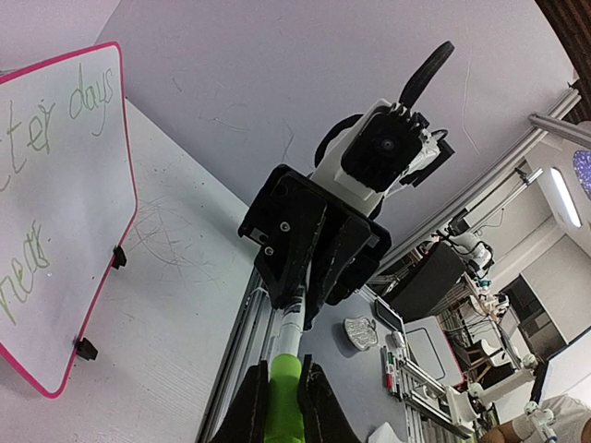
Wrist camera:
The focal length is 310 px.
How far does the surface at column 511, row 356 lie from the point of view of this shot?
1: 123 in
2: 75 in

2: 75 in

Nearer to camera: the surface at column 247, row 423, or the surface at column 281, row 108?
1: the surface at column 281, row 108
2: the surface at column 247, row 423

2: the surface at column 247, row 423

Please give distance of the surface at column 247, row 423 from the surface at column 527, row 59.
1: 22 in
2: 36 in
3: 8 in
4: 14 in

2: 36 in

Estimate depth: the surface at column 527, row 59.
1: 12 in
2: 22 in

2: 22 in

